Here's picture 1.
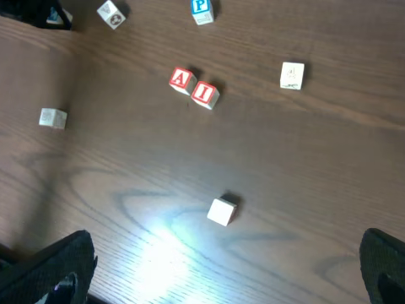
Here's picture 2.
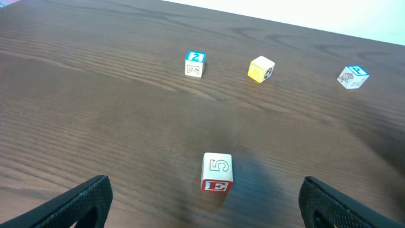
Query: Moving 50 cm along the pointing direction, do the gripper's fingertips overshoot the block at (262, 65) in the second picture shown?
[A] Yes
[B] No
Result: A
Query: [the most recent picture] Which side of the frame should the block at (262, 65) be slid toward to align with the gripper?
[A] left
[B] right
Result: A
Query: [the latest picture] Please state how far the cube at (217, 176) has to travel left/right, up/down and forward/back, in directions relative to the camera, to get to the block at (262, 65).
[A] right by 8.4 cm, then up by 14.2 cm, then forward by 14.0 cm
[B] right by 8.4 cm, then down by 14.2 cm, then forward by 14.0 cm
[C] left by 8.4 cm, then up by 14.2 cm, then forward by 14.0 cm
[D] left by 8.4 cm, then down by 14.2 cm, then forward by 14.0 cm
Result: A
